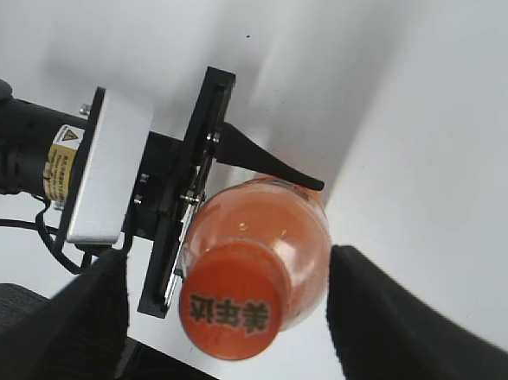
To get to the bottle in this view, which way must the label slide, left or right?
Answer:
right
Seen from the wrist camera, is moving the cap near (232, 298) toward the label a move to the right or to the left?
Answer:
left
depth relative to the camera, the label vs the cap near (232, 298): farther or closer?
Answer:
farther
Is the bottle at a larger or smaller distance from the camera than the label? Say farther or closer.
Answer:
closer
